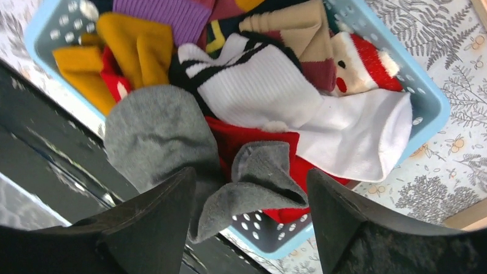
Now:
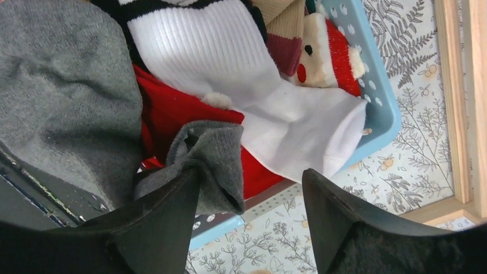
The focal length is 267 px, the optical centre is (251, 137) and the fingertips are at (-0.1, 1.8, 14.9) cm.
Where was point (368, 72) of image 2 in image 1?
[403, 68]
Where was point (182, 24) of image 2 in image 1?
[235, 78]
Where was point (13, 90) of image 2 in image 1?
[135, 152]
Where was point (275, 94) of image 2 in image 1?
[322, 110]
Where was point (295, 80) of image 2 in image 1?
[337, 92]
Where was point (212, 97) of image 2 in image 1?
[270, 126]
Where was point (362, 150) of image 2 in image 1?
[416, 139]
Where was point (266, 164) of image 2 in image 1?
[329, 171]
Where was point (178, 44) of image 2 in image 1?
[235, 93]
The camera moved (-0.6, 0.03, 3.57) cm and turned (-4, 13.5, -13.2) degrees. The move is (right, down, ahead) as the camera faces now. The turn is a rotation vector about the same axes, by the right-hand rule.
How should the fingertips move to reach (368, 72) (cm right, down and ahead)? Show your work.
In image 1: (403, 68)
Lens distortion: small
Corrected for the turn = (403, 68) rotated by (4, -13.5, 13.2) degrees = (343, 83)
Parallax in x = 343 - 368 = -25 px
Pixels from centre = 343 - 251 = 92 px
Depth = (focal length · move right - pixels from centre · move ahead) / parallax = (267 · (-0.6) - 92 · 3.57) / (-25) = (-160.2 - 328.44) / (-25) = -488.64 / (-25) = 19.5 cm
Right of the camera = (x - centre x) · depth / focal length = (368 - 251) · 19.5 / 267 = 8.5 cm
Down from the camera = (y - centre y) · depth / focal length = (72 - 137) · 19.5 / 267 = -4.7 cm
From the fingertips = (right, down, depth) - fingertips = (8.5, -4.7, 19.5) - (-0.1, 1.8, 14.9) = (8.6, -6.5, 4.6) cm
Between the fingers? no
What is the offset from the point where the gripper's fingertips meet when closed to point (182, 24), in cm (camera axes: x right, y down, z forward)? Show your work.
In image 1: (235, 78)
Lens distortion: small
Corrected for the turn = (235, 78) rotated by (4, -13.5, 13.2) degrees = (187, 46)
Parallax in y = 46 - 24 = 22 px
Pixels from centre = 46 - 137 = -91 px
Depth = (focal length · move down - pixels from centre · move ahead) / parallax = (267 · 0.03 - (-91) · 3.57) / 22 = (8.01 - (-324.87)) / 22 = 332.88 / 22 = 15.1 cm
Right of the camera = (x - centre x) · depth / focal length = (182 - 251) · 15.1 / 267 = -3.9 cm
Down from the camera = (y - centre y) · depth / focal length = (24 - 137) · 15.1 / 267 = -6.4 cm
From the fingertips = (right, down, depth) - fingertips = (-3.9, -6.4, 15.1) - (-0.1, 1.8, 14.9) = (-3.8, -8.2, 0.2) cm
Between the fingers? no
